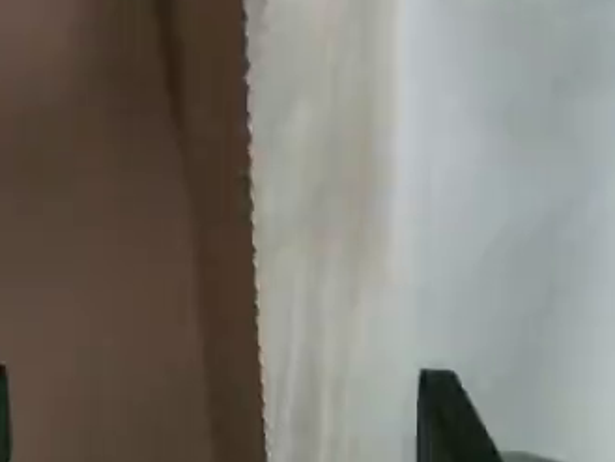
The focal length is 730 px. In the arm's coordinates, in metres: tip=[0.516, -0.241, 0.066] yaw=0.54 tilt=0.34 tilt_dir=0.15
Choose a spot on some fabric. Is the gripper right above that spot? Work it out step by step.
Fabric: pixel (548, 98)
Spot straight below the gripper: (161, 262)
Error right in the picture ≈ 0.125 m
Error up in the picture ≈ 0.044 m
Picture right, in the arm's axes = (cos(yaw), sin(yaw)) = (cos(0.54), sin(0.54)) = (0.858, 0.514)
Picture up, in the arm's axes = (-sin(yaw), cos(yaw)) = (-0.514, 0.858)
Move = error right · picture right + error up · picture up = 0.125 · (0.858, 0.514) + 0.044 · (-0.514, 0.858) = (0.085, 0.102) m
Target = tip + move = (0.516, -0.241) + (0.085, 0.102) = (0.601, -0.139) m
Distance to move = √(0.085² + 0.102²) = 0.133 m
Lined up (within 0.02 m)? 0.133 ≥ 0.02, so no
